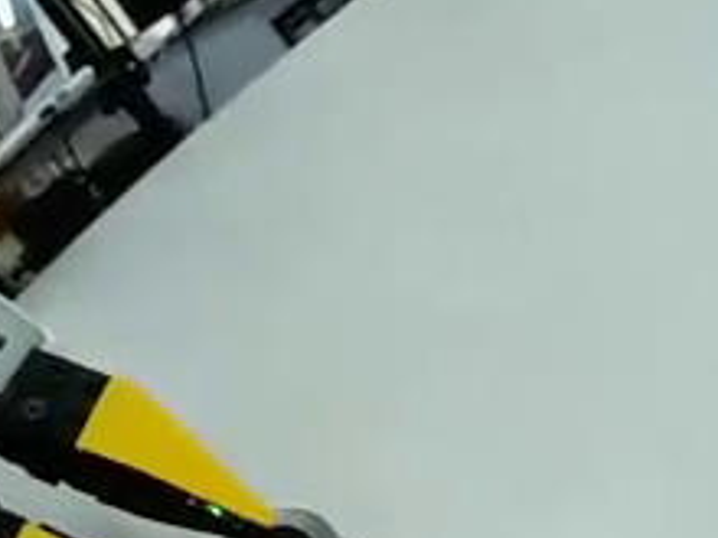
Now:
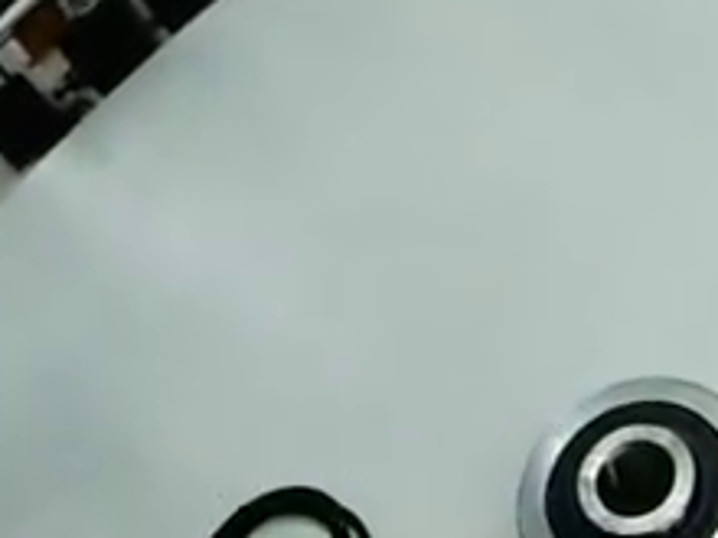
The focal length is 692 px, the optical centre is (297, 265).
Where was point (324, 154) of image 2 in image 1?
[161, 344]
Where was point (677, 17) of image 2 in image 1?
[442, 199]
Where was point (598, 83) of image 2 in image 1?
[364, 269]
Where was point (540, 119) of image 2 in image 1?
[312, 305]
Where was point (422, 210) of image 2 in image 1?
[213, 389]
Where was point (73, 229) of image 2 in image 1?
out of view
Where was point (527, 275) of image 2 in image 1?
[269, 438]
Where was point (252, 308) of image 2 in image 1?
hidden
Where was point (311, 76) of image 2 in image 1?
[169, 273]
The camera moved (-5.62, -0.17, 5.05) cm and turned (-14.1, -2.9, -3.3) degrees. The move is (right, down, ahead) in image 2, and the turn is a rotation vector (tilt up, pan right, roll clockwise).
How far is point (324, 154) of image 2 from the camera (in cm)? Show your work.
Same point in image 1: (161, 344)
Lens distortion: small
Corrected for the turn = (161, 344) rotated by (14.1, 2.9, 3.3) degrees = (197, 166)
Shift in x = 197 - 324 = -127 px
Pixels from centre = 197 - 297 = -100 px
Depth = (focal length * move right - pixels from centre * move ahead) / shift = (692 * (-5.62) - (-100) * 5.05) / (-127) = (-3889.04 - (-505)) / (-127) = -3384.04 / (-127) = 26.6 cm
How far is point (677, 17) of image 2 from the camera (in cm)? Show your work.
Same point in image 1: (442, 199)
Lens distortion: too large to triangulate
Depth ≈ 20.0 cm
